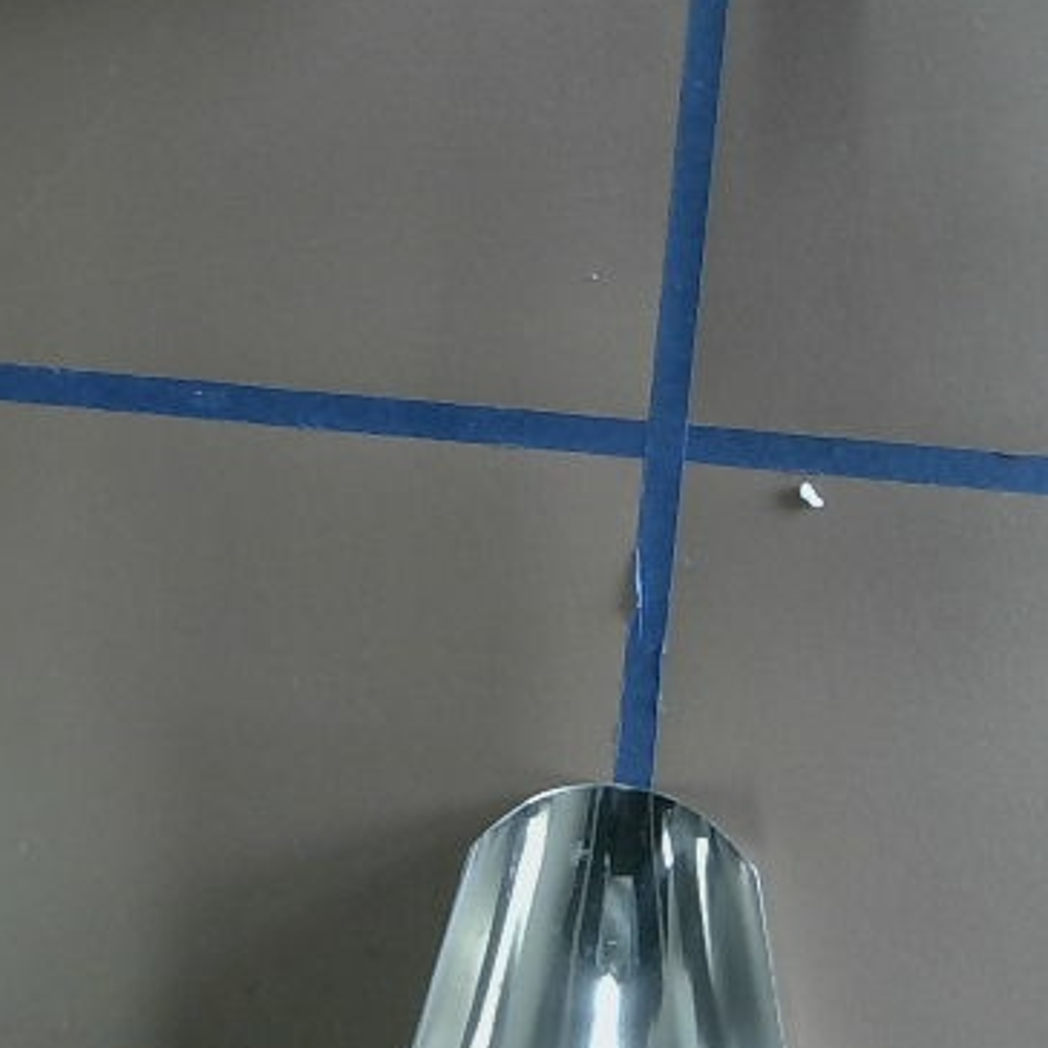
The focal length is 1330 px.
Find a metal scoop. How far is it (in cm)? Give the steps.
Position in the image: (600, 1035)
Edge pixels: (430, 996), (773, 996)
Apparent span = 773 - 430 = 343 px
Physical span ≈ 8.4 cm
Distance = focal length · physical span / apparent span = 1330 · 8.4 / 343 = 32.6 cm
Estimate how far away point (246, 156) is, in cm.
35.5
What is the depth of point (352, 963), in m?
0.343
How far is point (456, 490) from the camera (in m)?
0.349
